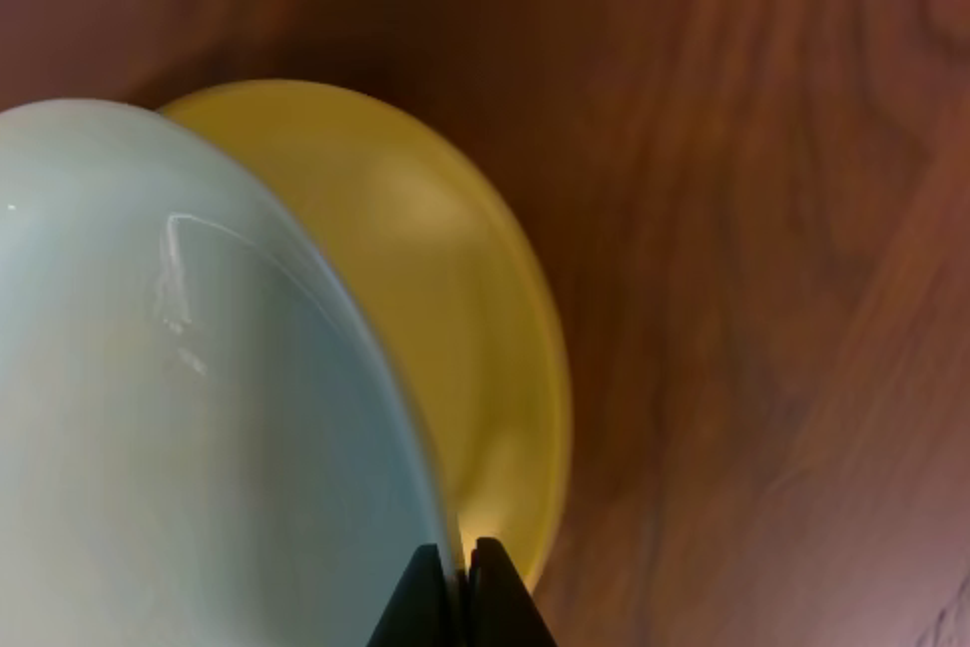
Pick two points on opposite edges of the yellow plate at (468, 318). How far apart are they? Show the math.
Real size ~ 13.8 cm
Edges: (283, 80), (563, 506)
Apparent size = sqrt((563 - 283)**2 + (506 - 80)**2) = 510 px
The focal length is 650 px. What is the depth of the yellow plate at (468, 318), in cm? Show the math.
Depth = focal length * real size / apparent size = 650 * 13.8 / 510 = 17.6 cm
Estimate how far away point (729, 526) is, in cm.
15.1
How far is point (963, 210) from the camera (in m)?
0.137
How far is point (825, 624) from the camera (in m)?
0.143
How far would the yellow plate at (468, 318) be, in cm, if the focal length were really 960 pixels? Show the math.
Depth = focal length * real size / apparent size = 960 * 13.8 / 510 = 26.0 cm
